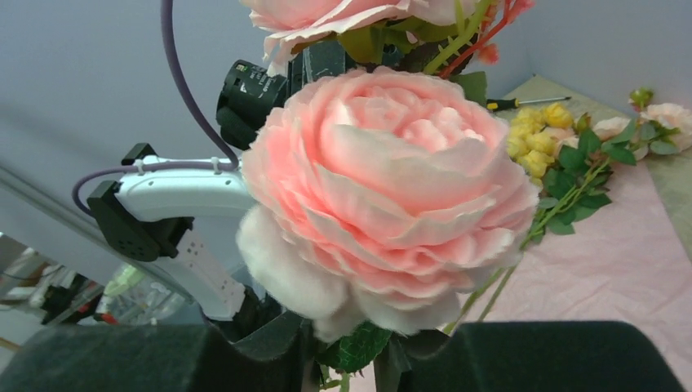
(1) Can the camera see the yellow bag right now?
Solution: no
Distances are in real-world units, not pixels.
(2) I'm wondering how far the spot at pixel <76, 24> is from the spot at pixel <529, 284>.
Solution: roughly 85.4 cm
